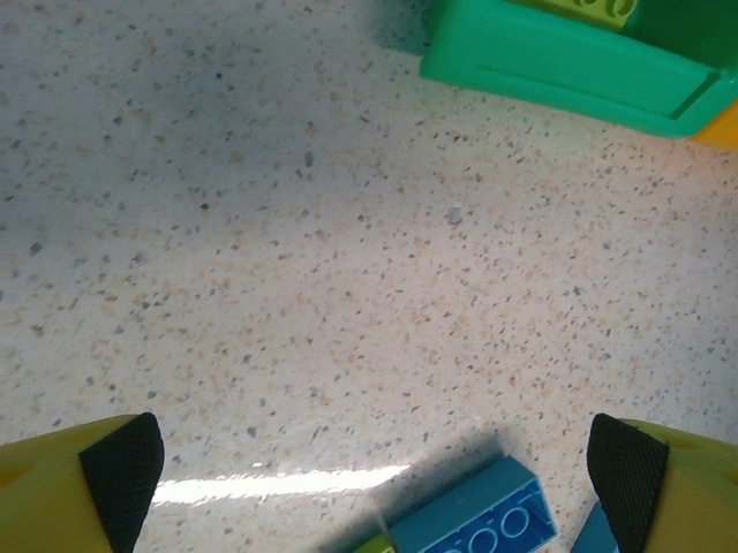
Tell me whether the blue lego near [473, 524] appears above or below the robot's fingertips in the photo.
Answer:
Below
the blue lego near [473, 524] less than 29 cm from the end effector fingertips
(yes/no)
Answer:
Yes
